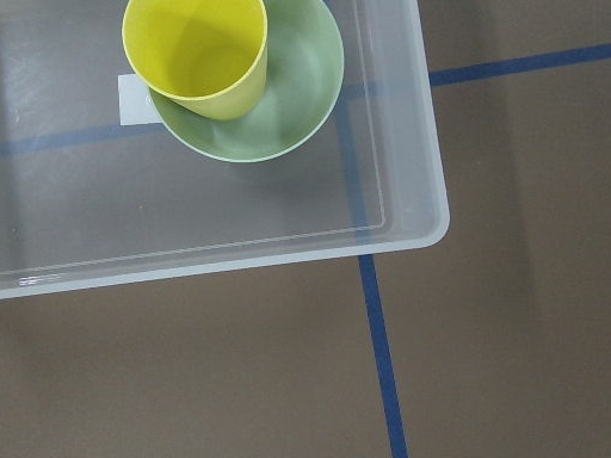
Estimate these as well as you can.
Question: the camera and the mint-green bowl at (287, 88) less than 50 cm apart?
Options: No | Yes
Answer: Yes

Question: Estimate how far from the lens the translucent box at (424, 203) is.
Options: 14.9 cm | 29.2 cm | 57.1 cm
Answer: 29.2 cm

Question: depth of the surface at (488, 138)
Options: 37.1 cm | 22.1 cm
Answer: 37.1 cm

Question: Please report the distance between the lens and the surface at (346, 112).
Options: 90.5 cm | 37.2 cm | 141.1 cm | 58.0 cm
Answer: 37.2 cm

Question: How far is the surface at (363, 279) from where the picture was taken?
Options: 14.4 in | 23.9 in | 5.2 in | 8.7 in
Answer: 14.4 in

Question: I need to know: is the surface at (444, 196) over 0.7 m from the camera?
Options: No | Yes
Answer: No

